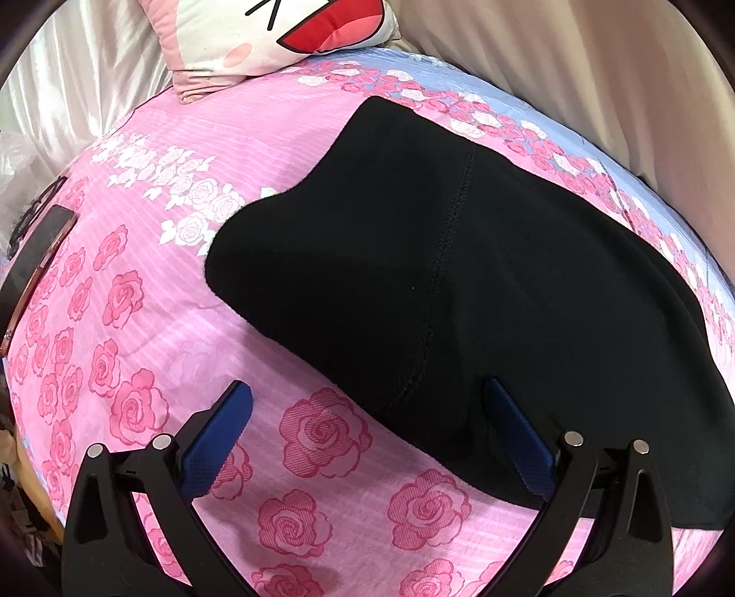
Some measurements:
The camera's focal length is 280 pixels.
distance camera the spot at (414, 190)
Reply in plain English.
Roughly 5.8 inches.
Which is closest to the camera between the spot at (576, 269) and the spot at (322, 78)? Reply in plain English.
It's the spot at (576, 269).
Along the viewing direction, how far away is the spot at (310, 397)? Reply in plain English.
It's roughly 4.3 inches from the lens.
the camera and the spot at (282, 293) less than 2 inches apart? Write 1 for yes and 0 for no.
0
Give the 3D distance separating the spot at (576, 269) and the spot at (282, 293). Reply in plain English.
Close to 6.9 inches.
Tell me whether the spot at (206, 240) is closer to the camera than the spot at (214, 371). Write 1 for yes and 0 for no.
0
